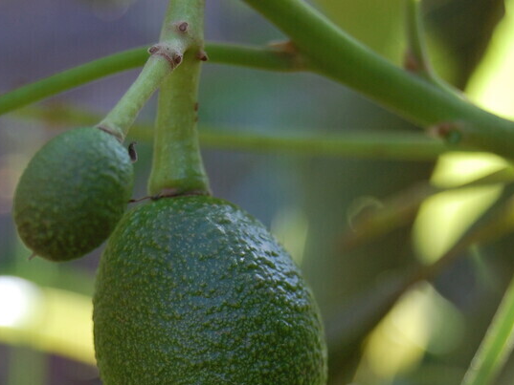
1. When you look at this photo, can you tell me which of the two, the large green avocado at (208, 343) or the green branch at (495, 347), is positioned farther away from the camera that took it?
The green branch.
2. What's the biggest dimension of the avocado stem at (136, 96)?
Around 1.8 cm.
